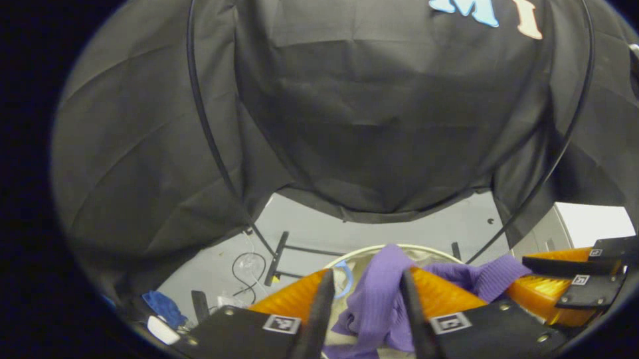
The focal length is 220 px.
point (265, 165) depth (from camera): 45.7 inches
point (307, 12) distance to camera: 21.5 inches
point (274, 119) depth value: 35.7 inches
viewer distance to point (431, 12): 16.9 inches
